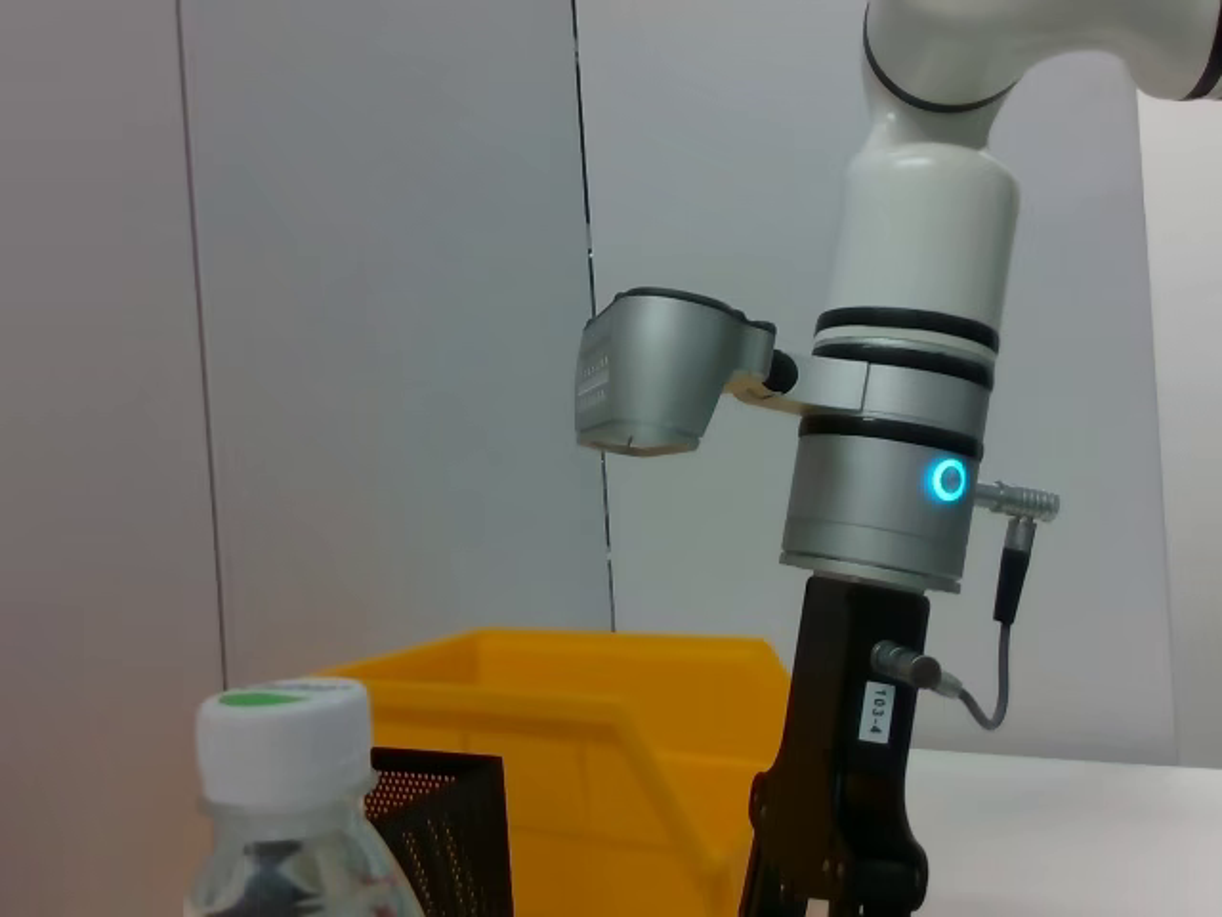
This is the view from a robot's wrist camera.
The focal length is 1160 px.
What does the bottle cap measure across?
The bottle cap is approximately 3.1 centimetres in width.
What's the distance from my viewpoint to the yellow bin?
Along the camera's viewing axis, the yellow bin is 45.9 centimetres out.
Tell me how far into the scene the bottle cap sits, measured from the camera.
The bottle cap appears at a camera distance of 20.7 centimetres.
